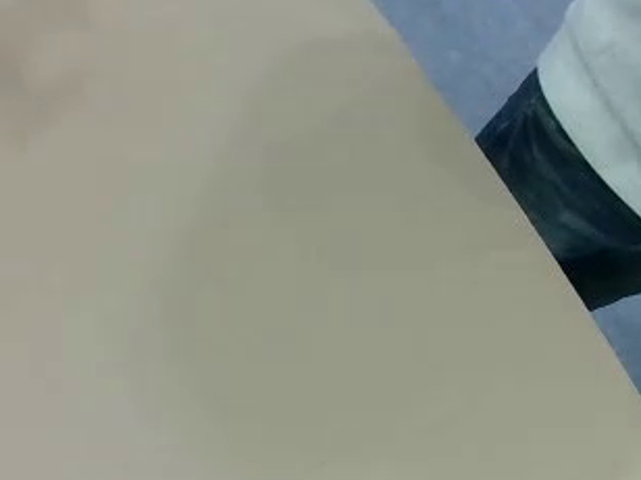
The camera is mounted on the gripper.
**Check which of pixel (x=290, y=46) and pixel (x=421, y=441) is farther from the camera.**
Pixel (x=290, y=46) is further away.

**Who is nearer to the camera, pixel (x=259, y=345) or pixel (x=525, y=65)?**
I'd say pixel (x=259, y=345).

**how far apart pixel (x=290, y=46) and pixel (x=550, y=323)**
That's roughly 31.4 cm.

**What depth would a depth sensor at the camera report for pixel (x=550, y=323)?**
Estimated at 58.1 cm.

**Can you tell how far pixel (x=242, y=422) is from the camera?**
Maybe 49.6 cm.

**What's the distance from my viewpoint to pixel (x=298, y=441)?**
That's 49.9 cm.

